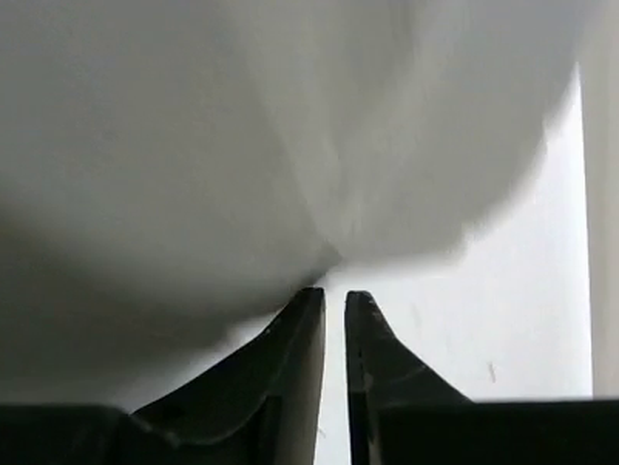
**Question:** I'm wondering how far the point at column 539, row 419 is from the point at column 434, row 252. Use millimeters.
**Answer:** Estimated: 212 millimeters.

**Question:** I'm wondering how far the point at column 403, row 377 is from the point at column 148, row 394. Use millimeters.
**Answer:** Estimated: 63 millimeters.

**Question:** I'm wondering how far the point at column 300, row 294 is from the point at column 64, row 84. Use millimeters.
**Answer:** Estimated: 66 millimeters.

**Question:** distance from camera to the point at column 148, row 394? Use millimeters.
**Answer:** Maybe 129 millimeters.

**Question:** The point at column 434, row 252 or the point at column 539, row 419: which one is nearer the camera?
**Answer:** Pretty sure it's the point at column 539, row 419.

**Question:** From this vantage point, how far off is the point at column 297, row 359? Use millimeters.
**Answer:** That's 103 millimeters.

